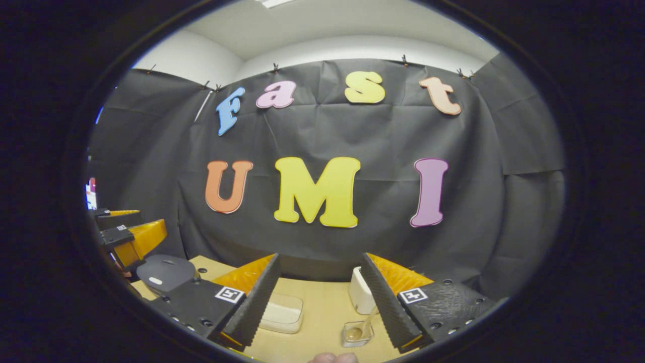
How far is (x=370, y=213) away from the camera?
0.602 metres

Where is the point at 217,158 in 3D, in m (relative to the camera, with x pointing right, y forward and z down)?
(-0.579, 0.798, -0.249)

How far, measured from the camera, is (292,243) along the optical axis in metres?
0.681

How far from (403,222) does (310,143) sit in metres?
0.521

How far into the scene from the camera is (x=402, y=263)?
60.3 cm

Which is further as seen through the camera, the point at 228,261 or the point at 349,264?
the point at 228,261

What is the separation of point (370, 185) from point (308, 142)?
12.80 inches

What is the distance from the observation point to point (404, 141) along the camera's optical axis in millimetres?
591

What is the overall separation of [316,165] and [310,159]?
0.040 metres

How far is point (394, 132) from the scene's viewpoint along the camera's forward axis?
606 millimetres

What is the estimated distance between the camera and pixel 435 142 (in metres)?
0.543

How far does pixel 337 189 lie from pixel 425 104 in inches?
25.51

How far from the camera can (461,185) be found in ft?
1.692

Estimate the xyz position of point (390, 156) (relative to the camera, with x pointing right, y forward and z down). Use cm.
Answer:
(28.6, 59.9, -18.2)

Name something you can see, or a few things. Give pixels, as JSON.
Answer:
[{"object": "rice box", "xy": [282, 313]}, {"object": "chopstick holder", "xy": [357, 334]}]

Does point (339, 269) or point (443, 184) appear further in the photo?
point (339, 269)

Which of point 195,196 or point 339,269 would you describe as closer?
point 339,269

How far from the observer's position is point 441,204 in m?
0.530
